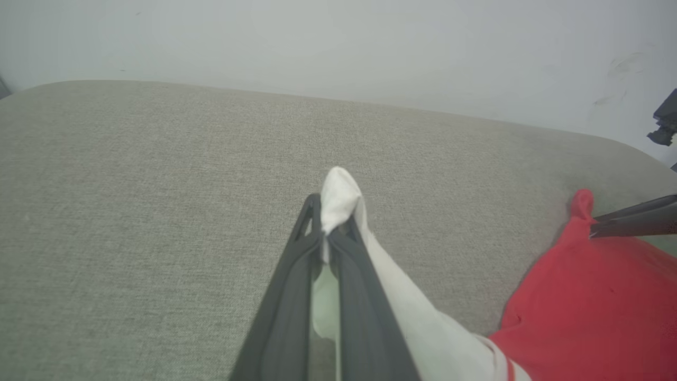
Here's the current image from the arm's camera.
the surface at (277,111) camera range ... 0.335 m.
the surface at (210,115) distance from viewpoint ... 0.302 m.
depth reading for the red fabric at (592,307) ... 0.183 m.
range to the surface at (50,124) ... 0.253 m.
distance camera to the pale wall at (338,42) ... 0.509 m.
point-to-point distance the red fabric at (592,307)–the pale wall at (338,42) ... 0.528 m.
